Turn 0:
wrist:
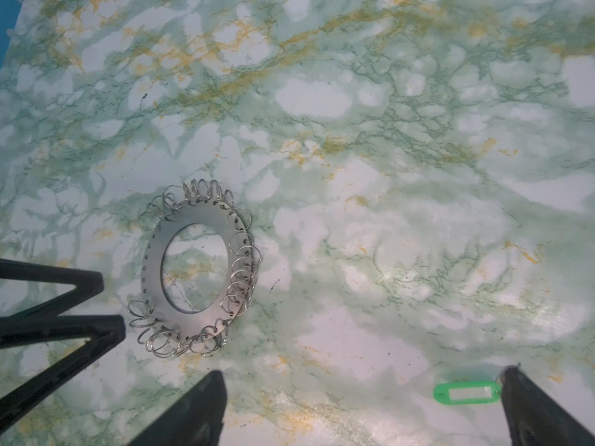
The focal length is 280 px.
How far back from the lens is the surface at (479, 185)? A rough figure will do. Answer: 21 cm.
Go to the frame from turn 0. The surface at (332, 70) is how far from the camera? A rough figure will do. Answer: 28 cm.
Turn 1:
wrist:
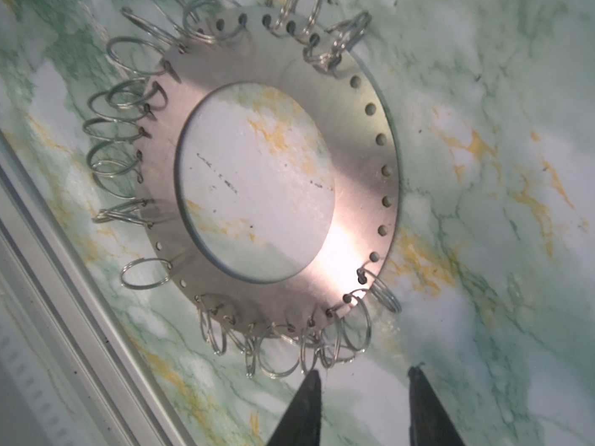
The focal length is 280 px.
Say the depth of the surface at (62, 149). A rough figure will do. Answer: 19 cm.
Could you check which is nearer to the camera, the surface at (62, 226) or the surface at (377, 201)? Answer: The surface at (377, 201).
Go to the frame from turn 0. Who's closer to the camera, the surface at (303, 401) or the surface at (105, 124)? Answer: The surface at (303, 401).
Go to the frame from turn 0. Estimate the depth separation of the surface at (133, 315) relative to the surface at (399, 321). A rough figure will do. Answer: 12 cm.
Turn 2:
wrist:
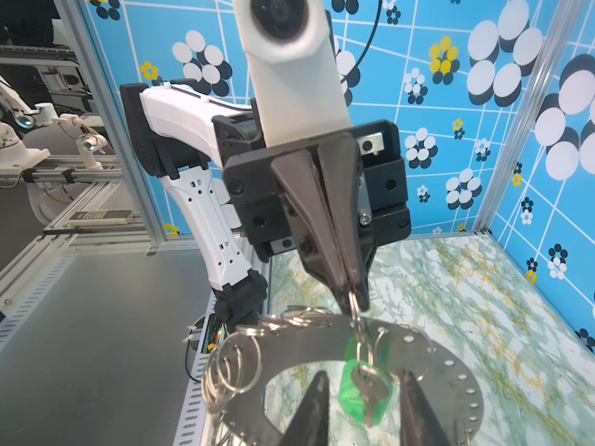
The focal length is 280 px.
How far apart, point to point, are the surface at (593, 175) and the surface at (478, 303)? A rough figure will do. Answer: 39 cm.
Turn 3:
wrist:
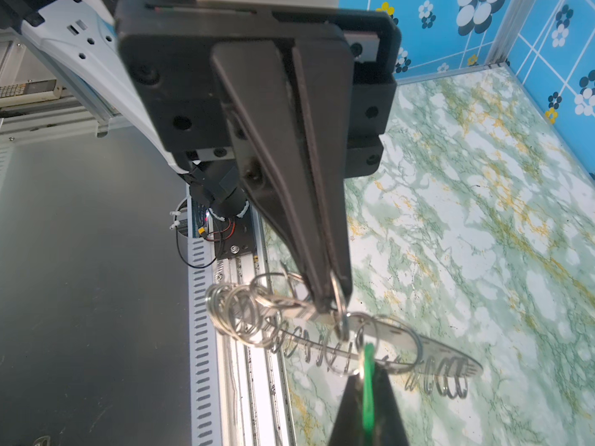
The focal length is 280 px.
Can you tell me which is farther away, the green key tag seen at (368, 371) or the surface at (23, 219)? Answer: The surface at (23, 219).
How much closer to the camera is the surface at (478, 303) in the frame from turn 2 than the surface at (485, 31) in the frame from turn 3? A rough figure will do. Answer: 15 cm.
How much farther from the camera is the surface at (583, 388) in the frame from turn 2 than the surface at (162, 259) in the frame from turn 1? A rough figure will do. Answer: 22 cm.
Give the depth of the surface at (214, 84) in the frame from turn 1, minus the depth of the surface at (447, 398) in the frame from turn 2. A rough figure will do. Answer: 4 cm.
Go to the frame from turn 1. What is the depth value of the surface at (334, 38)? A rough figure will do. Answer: 11 cm.
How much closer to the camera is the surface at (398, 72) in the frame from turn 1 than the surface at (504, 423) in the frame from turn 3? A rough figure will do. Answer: 27 cm.
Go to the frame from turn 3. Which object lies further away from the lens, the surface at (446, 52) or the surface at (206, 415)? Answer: The surface at (446, 52).
